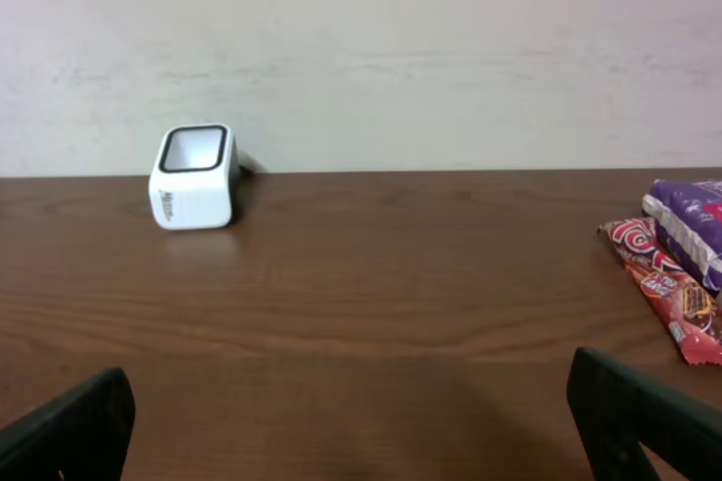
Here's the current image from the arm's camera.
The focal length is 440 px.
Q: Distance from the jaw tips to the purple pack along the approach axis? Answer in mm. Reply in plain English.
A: Approximately 259 millimetres.
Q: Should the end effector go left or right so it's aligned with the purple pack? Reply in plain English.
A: Looks like right.
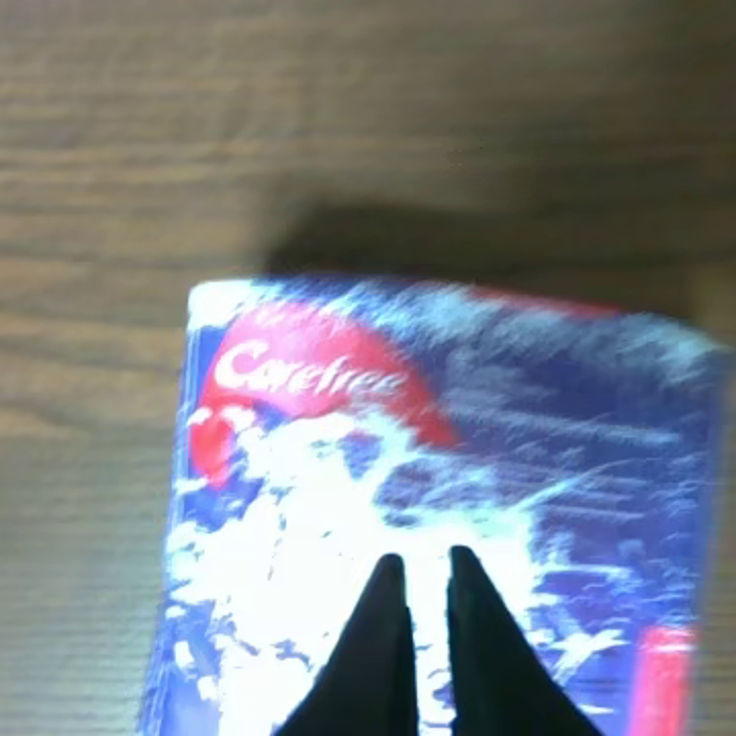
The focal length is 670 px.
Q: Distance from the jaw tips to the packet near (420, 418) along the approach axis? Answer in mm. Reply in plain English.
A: Approximately 48 millimetres.
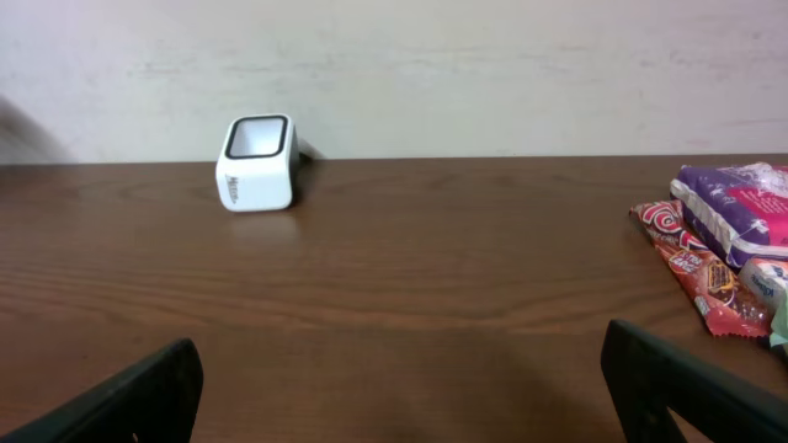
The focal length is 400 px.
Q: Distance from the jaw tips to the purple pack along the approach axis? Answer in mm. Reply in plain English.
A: Approximately 259 millimetres.
